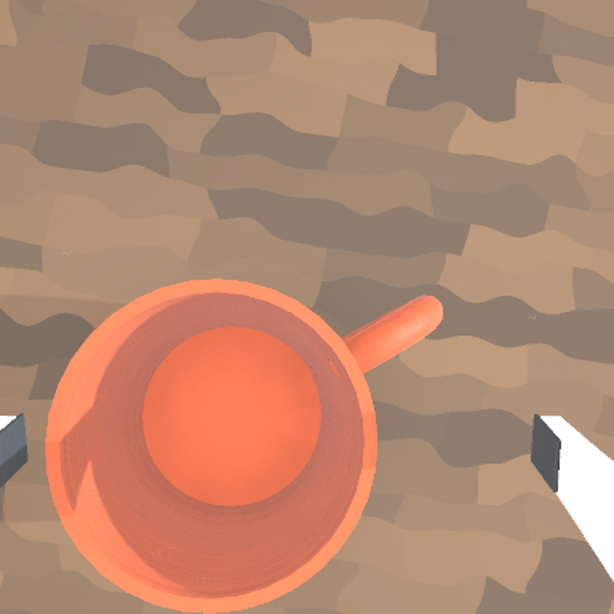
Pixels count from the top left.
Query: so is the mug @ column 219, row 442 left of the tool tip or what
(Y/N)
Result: Y.
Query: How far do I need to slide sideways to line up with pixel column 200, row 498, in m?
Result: Left 0.04 metres.
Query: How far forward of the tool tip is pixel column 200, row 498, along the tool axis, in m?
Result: 0.10 metres.
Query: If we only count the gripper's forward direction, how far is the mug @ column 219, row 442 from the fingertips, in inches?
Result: 4 inches.
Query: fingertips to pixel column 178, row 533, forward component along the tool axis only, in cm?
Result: 4 centimetres.
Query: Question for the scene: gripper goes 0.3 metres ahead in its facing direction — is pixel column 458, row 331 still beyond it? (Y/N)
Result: N.
